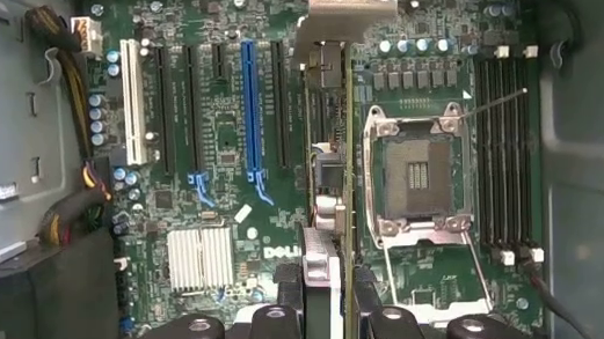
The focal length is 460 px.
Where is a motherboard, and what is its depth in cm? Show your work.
Position in the image: (220, 140)
Edges: (109, 159), (537, 134)
Span in pixels = √((537 - 109)² + (159 - 134)²) = 429 px
Actual span ≈ 30.8 cm
Distance from the camera = focal length × actual span / span in pixels = 460 × 30.8 / 429 = 33.0 cm
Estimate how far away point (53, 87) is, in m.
0.290
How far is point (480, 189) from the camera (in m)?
0.328
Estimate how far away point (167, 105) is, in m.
0.322
